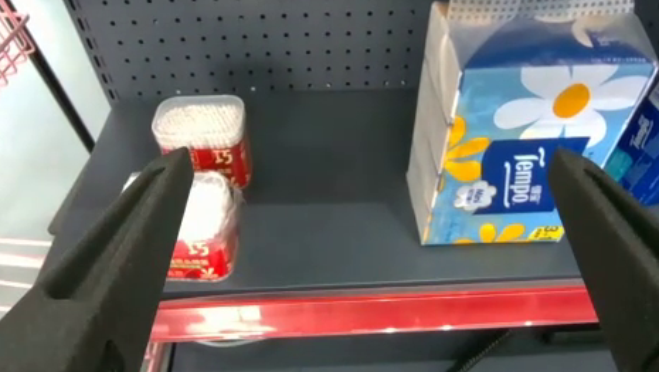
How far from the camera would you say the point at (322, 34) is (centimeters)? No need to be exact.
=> about 56 cm
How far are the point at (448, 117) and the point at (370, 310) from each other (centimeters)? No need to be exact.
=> about 19 cm
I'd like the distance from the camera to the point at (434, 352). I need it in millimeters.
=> about 800 mm
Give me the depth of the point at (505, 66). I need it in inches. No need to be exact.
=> about 12 in
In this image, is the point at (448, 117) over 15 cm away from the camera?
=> yes
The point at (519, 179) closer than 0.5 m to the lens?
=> yes
